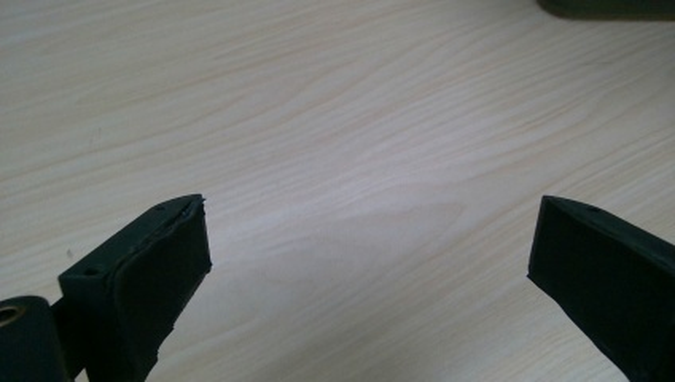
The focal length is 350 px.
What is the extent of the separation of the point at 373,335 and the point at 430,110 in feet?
0.492

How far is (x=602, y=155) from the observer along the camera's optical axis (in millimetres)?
217

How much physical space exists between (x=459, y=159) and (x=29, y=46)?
340mm

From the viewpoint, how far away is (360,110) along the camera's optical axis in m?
0.237

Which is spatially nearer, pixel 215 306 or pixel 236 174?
pixel 215 306

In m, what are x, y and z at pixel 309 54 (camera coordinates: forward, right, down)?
(0.265, -0.022, -0.105)

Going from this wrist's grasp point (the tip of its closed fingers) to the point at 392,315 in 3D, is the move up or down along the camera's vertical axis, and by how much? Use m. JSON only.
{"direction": "down", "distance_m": 0.054}

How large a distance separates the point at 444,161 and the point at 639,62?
0.183 metres

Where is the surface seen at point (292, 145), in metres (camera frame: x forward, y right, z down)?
(0.222, -0.029, -0.029)

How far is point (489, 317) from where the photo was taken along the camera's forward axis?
0.170 m

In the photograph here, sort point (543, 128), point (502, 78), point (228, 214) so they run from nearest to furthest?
1. point (228, 214)
2. point (543, 128)
3. point (502, 78)

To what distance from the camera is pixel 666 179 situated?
0.684ft

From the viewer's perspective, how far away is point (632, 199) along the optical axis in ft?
0.660

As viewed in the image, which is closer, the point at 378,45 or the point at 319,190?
the point at 319,190

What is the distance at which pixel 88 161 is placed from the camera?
0.215 meters

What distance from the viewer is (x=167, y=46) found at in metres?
0.272

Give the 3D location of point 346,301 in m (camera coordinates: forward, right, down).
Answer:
(0.174, 0.004, 0.056)

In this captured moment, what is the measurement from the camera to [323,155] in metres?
0.218

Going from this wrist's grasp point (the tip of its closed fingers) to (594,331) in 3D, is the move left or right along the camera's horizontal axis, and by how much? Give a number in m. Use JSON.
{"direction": "right", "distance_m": 0.046}

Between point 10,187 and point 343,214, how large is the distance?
201 mm

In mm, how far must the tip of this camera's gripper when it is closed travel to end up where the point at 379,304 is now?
79

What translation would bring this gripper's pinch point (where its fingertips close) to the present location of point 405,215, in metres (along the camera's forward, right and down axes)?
(0.084, 0.029, 0.006)

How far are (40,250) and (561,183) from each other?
298 millimetres

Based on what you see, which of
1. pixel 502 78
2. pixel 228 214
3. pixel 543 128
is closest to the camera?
pixel 228 214

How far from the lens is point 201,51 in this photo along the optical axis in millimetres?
268

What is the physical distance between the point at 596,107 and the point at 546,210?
20.5 centimetres

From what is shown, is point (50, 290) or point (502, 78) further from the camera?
point (502, 78)
